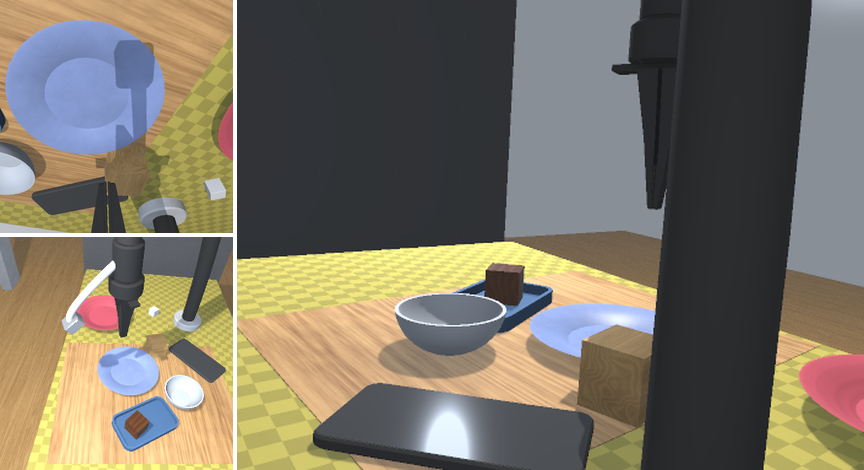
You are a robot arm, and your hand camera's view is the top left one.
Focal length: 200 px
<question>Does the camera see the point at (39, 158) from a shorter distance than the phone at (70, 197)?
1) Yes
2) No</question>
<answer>1) Yes</answer>
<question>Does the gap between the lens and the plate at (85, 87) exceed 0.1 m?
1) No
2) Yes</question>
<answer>2) Yes</answer>
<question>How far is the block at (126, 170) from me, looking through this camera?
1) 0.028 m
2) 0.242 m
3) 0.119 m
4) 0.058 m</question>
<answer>2) 0.242 m</answer>
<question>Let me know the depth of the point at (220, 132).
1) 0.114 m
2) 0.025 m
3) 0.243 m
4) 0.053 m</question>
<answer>3) 0.243 m</answer>
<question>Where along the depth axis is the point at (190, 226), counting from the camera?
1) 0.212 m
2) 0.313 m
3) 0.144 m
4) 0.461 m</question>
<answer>4) 0.461 m</answer>
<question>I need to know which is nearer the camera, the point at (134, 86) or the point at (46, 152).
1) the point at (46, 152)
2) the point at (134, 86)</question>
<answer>2) the point at (134, 86)</answer>
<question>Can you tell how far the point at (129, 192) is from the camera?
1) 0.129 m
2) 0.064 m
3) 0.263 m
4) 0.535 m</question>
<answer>3) 0.263 m</answer>
